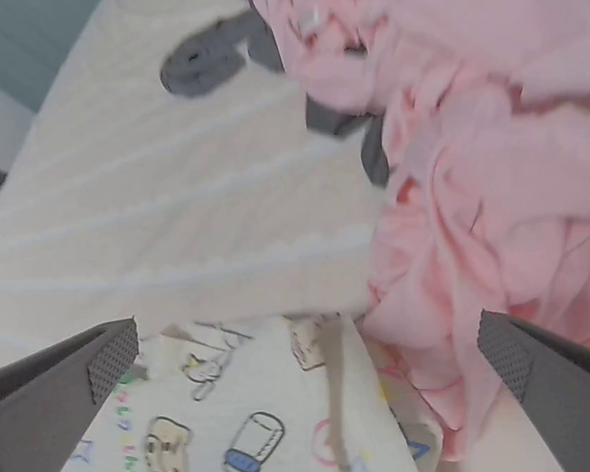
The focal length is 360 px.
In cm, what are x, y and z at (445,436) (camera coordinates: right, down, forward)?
(6.7, 9.4, 15.5)

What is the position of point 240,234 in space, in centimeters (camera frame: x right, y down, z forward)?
(-4.2, -0.1, 28.2)

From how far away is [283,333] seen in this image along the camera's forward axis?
0.180 m

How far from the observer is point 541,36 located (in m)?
0.127

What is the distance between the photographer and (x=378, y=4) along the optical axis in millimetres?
187

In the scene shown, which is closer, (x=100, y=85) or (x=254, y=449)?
(x=254, y=449)

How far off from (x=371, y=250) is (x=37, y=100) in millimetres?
2604

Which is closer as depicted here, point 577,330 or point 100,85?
point 577,330

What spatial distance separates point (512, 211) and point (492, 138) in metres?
0.029

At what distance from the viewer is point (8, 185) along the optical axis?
727 mm

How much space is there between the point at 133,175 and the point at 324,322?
12.67 inches

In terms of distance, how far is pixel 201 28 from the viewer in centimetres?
42.1

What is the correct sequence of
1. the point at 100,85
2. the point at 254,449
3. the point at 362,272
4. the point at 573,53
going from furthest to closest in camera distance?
the point at 100,85
the point at 362,272
the point at 254,449
the point at 573,53

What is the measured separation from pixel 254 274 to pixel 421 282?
144 millimetres

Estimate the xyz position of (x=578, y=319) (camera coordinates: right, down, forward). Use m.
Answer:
(0.126, 0.044, 0.141)

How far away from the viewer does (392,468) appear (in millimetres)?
135

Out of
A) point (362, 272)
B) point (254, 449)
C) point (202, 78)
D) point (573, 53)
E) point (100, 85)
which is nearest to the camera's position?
point (573, 53)

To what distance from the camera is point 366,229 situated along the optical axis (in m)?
0.226

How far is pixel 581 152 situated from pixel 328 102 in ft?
0.593

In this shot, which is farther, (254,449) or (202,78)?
(202,78)

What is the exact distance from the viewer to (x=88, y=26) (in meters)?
0.955

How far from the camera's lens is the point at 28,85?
1826 mm
